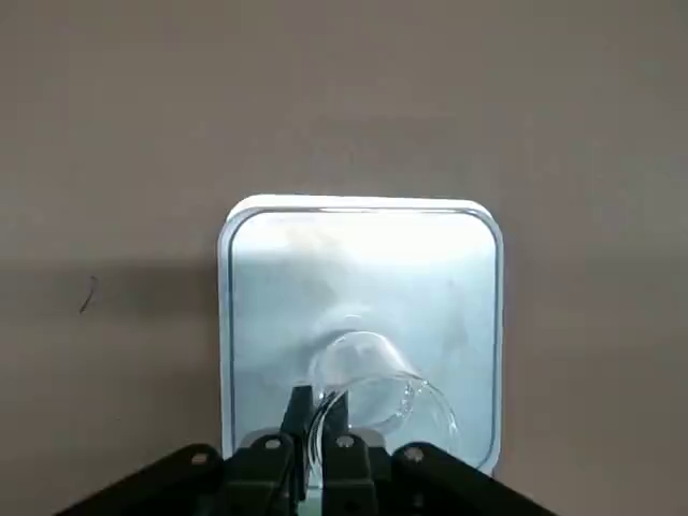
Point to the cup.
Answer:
(377, 400)

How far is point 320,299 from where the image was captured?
0.683ft

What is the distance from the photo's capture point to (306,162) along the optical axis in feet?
0.76

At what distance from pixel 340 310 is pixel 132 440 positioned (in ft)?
0.45

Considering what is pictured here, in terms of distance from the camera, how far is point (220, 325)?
0.671 ft

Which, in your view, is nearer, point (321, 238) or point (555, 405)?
point (321, 238)

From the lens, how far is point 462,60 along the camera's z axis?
0.24m

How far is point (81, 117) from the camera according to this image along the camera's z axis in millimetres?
218

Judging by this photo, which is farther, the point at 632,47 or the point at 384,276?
the point at 632,47

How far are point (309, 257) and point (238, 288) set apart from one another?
0.04 m

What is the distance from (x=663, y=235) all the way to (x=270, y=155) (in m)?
0.25

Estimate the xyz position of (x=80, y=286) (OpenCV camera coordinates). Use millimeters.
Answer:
(-142, 14, 221)

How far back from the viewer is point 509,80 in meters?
0.24

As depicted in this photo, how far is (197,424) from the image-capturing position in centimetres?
23.1

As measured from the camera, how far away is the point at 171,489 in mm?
93

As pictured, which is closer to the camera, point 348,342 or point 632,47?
point 348,342

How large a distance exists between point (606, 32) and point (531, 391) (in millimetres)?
223

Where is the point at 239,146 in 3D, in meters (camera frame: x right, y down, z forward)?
(-0.058, -0.062, 0.227)
